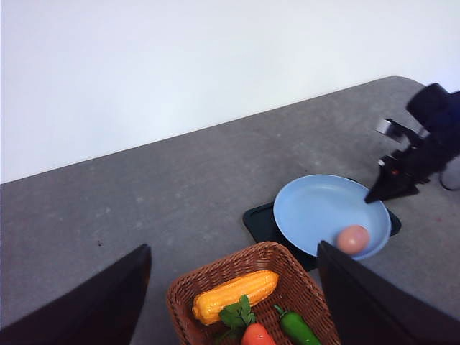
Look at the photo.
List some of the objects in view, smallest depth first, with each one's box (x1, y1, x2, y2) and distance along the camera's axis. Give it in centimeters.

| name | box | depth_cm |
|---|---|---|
| green chili pepper | [274, 305, 321, 345] | 44.3 |
| yellow corn | [193, 270, 279, 325] | 47.7 |
| brown wicker basket | [167, 242, 340, 345] | 48.4 |
| pink round object | [336, 225, 370, 255] | 56.2 |
| black tray | [243, 203, 402, 271] | 63.9 |
| light blue plate | [274, 175, 391, 259] | 66.1 |

